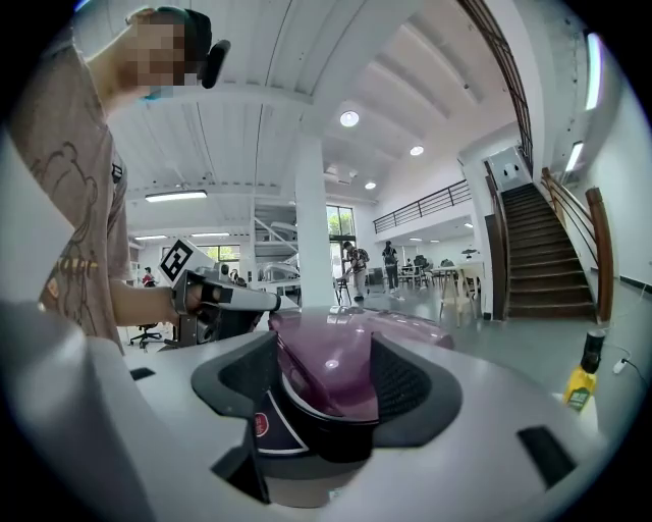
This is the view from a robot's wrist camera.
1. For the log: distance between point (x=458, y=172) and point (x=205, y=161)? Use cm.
Approximately 752.9 centimetres.
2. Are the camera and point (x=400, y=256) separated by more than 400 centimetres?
Yes.
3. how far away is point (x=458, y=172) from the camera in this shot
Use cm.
Close to 427.0 centimetres.
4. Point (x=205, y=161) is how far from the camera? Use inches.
70.1 inches from the camera.
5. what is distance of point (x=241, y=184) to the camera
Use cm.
The depth is 260.7 centimetres.
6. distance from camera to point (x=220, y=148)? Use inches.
Looks like 64.4 inches.
